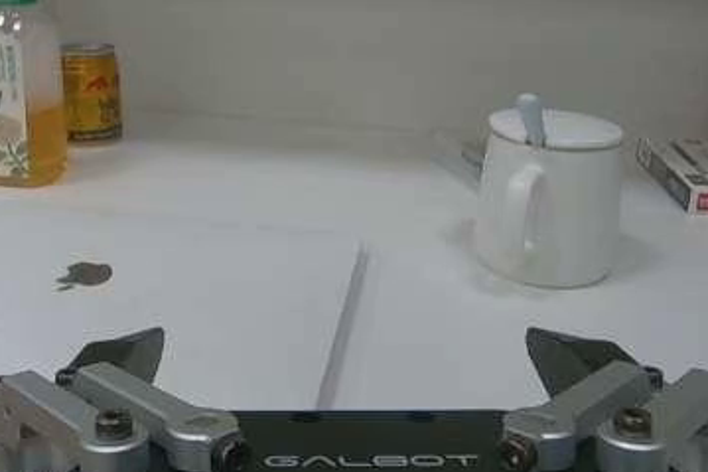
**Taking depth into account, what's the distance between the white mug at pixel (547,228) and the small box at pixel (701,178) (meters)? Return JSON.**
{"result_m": 0.229}

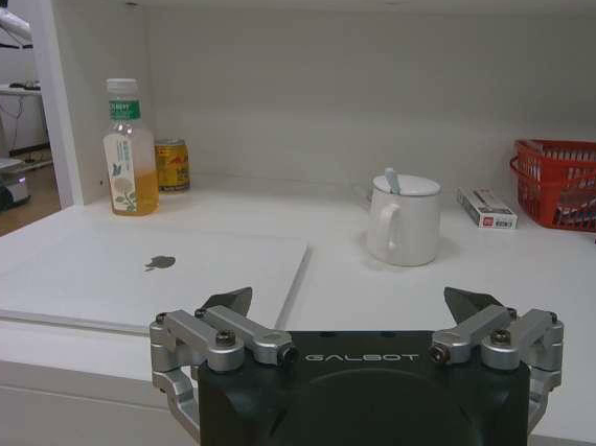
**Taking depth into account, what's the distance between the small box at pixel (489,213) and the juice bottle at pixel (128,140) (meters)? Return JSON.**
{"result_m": 0.551}

